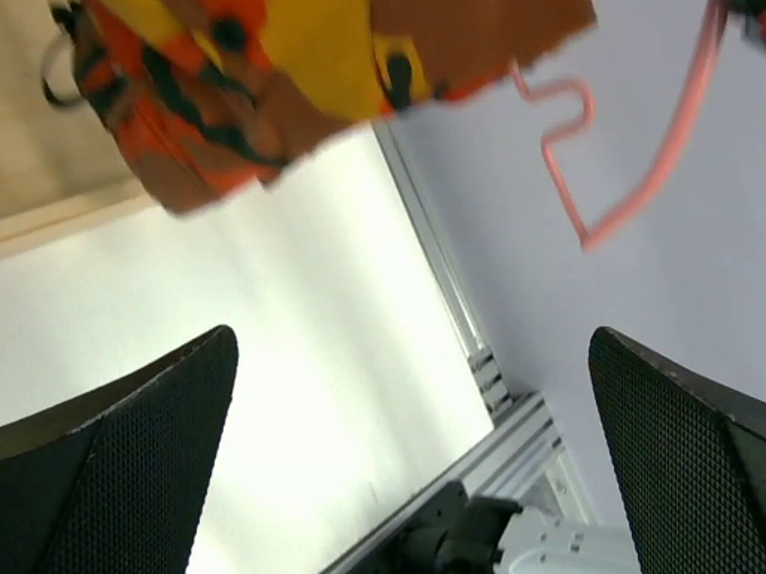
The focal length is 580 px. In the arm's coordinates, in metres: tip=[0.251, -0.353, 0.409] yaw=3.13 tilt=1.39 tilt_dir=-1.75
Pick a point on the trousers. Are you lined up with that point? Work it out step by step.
Trousers: pixel (289, 29)
Spot straight below the gripper: (40, 465)
Error right in the picture ≈ -0.008 m, after correcting for the viewing angle (in raw pixels, the point is right of the landing spot)
Error up in the picture ≈ 0.160 m
Picture right, in the arm's axes = (cos(yaw), sin(yaw)) = (cos(3.13), sin(3.13)) = (-1.000, 0.012)
Picture up, in the arm's axes = (-sin(yaw), cos(yaw)) = (-0.012, -1.000)
Move = error right × picture right + error up × picture up = -0.008 × (-1.000, 0.012) + 0.160 × (-0.012, -1.000) = (0.006, -0.160) m
Target = tip + move = (0.251, -0.353) + (0.006, -0.160) = (0.257, -0.513) m
Distance to move = √(0.006² + (-0.160)²) = 0.160 m
Lined up (within 0.02 m)? 0.160 ≥ 0.02, so no
